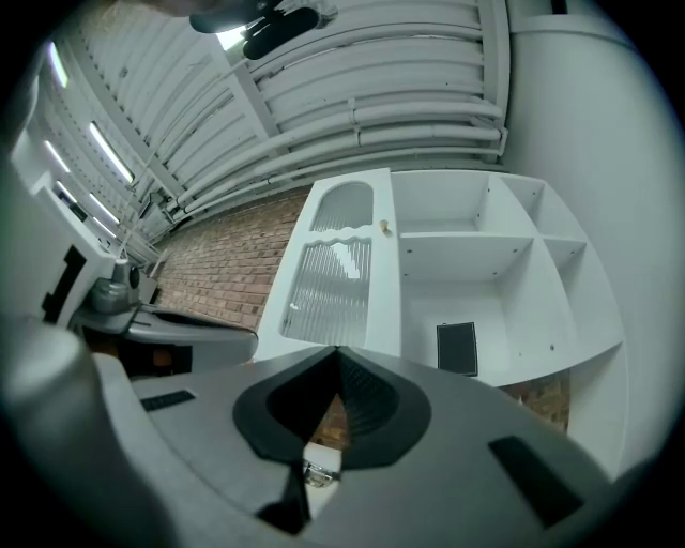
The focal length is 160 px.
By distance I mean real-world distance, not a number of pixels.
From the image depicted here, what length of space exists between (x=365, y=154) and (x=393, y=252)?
1013 millimetres

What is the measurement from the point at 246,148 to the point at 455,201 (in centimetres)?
190.3

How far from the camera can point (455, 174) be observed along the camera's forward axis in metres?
0.471

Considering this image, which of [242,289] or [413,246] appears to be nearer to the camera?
[413,246]

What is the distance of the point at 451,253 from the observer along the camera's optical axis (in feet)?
1.270

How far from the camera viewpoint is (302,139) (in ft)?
4.037

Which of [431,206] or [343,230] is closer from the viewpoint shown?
[343,230]

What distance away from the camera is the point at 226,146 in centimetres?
125.7

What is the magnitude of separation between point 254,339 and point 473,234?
0.469 metres

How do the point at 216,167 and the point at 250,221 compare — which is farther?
the point at 216,167

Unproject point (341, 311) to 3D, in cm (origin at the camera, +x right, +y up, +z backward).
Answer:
(-0.1, -8.5, -31.9)

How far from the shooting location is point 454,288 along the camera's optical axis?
19.36 inches

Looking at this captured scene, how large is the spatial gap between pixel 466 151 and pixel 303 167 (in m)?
1.225

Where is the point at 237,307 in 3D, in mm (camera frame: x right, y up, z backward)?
(-581, -210, -789)

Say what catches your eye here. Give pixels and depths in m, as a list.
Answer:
- small knob (384,227): 0.366 m

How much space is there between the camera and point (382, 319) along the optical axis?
0.914 feet

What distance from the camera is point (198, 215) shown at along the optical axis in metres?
1.956

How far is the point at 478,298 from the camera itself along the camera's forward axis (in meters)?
0.449
